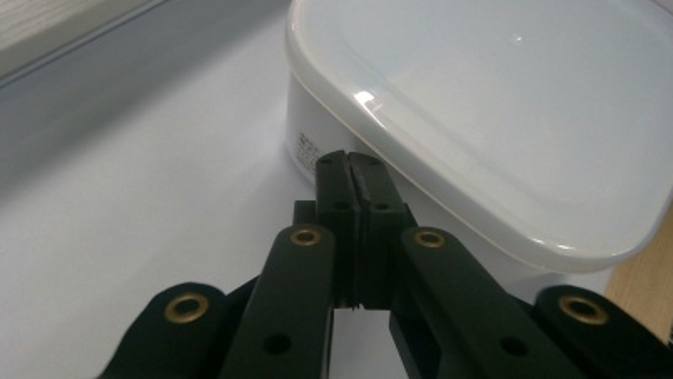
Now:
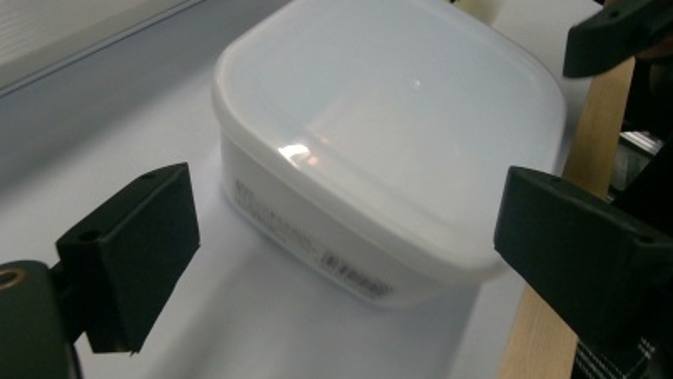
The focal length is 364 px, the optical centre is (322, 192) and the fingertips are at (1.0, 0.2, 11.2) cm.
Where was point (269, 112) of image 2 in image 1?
[343, 56]
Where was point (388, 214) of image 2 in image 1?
[472, 176]
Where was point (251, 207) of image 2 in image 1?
[313, 164]
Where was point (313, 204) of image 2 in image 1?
[381, 161]
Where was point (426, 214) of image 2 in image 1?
[517, 181]
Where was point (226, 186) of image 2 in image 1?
[288, 142]
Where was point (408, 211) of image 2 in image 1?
[496, 175]
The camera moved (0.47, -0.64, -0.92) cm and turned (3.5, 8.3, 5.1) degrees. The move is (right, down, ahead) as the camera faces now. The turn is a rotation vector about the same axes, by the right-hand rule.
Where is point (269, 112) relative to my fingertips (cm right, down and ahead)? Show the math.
Match in image 1: (343, 56)
Lens distortion: small
Corrected for the turn = (343, 56) rotated by (-3.5, -8.3, -5.1) degrees = (279, 81)
Parallax in y = 81 − 112 = -31 px
Pixels from centre = 81 − 192 = -111 px
Depth = (focal length × move down − pixels from centre × move ahead) / parallax = (364 × (-0.64) − (-111) × (-0.92)) / (-31) = (-232.96 − 102.12) / (-31) = -335.08 / (-31) = 10.8 cm
Right of the camera = (x − centre x) × depth / focal length = (269 − 322) × 10.8 / 364 = -1.6 cm
Down from the camera = (y − centre y) × depth / focal length = (112 − 192) × 10.8 / 364 = -2.4 cm
Offset = (right, down, depth) − fingertips = (-1.6, -2.4, 10.8) − (1.0, 0.2, 11.2) = (-2.6, -2.6, -0.4) cm
Is that point where the fingertips would close? no
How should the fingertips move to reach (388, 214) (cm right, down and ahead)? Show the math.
Match in image 1: (472, 176)
Lens distortion: small
Corrected for the turn = (472, 176) rotated by (-3.5, -8.3, -5.1) degrees = (412, 188)
Parallax in y = 188 − 214 = -26 px
Pixels from centre = 188 − 192 = -4 px
Depth = (focal length × move down − pixels from centre × move ahead) / parallax = (364 × (-0.64) − (-4) × (-0.92)) / (-26) = (-232.96 − 3.68) / (-26) = -236.64 / (-26) = 9.1 cm
Right of the camera = (x − centre x) × depth / focal length = (388 − 322) × 9.1 / 364 = 1.7 cm
Down from the camera = (y − centre y) × depth / focal length = (214 − 192) × 9.1 / 364 = 0.5 cm
Offset = (right, down, depth) − fingertips = (1.7, 0.5, 9.1) − (1.0, 0.2, 11.2) = (0.7, 0.3, -2.1) cm
Is that point where the fingertips would close? yes
